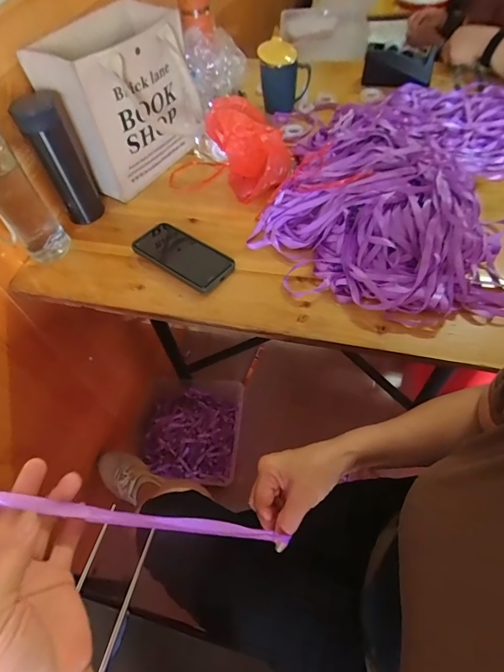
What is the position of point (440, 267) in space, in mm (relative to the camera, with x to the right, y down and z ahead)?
(254, -92, 516)

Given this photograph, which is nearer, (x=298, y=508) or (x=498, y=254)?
(x=298, y=508)

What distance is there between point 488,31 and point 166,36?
0.75 meters

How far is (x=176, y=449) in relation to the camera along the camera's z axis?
109.5 centimetres

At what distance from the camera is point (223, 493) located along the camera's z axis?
3.696 feet

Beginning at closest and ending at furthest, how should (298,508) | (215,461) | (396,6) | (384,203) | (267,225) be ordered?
(298,508) < (384,203) < (267,225) < (215,461) < (396,6)

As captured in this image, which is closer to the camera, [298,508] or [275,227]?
[298,508]

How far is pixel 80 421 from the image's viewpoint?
0.89 meters

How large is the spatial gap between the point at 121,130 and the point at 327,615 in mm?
771

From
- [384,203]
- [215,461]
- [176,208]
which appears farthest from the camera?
[215,461]

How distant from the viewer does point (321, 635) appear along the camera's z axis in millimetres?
453

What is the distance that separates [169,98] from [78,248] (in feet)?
1.04

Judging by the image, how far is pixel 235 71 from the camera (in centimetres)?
89.7

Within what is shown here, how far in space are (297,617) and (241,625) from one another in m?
0.07

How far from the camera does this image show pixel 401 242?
0.53 metres

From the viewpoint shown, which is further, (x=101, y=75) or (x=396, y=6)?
(x=396, y=6)

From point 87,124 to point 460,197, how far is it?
58.9 cm

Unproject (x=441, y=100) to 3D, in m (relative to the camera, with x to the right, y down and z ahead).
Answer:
(0.401, -0.498, 0.809)

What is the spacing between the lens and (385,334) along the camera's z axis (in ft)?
1.67

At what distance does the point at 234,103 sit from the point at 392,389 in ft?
2.70

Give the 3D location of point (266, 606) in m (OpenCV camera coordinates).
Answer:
(0.017, 0.325, 0.460)

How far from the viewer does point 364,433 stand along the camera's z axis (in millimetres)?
430

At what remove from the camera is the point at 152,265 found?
24.23 inches
